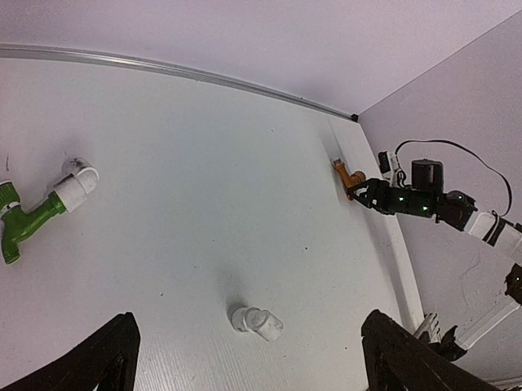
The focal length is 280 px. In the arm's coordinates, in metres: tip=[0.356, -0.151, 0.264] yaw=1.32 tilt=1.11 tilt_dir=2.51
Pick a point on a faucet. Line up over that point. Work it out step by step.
Faucet: at (69, 193)
Spot straight below the gripper: (120, 326)
Offset right in the picture ~ -0.092 m
Offset up in the picture ~ 0.126 m
Picture right, in the arm's axes = (cos(yaw), sin(yaw)) = (cos(1.32), sin(1.32)) = (0.248, 0.969)
Picture up, in the arm's axes = (-sin(yaw), cos(yaw)) = (-0.969, 0.248)
Move = offset right * picture right + offset up * picture up = -0.092 * (0.248, 0.969) + 0.126 * (-0.969, 0.248) = (-0.145, -0.058) m
New position = tip + move = (0.356, -0.151) + (-0.145, -0.058) = (0.211, -0.209) m
Length of the move = sqrt((-0.145)**2 + (-0.058)**2) = 0.156 m
Lined up already (within 0.02 m)? 0.156 >= 0.02, so no
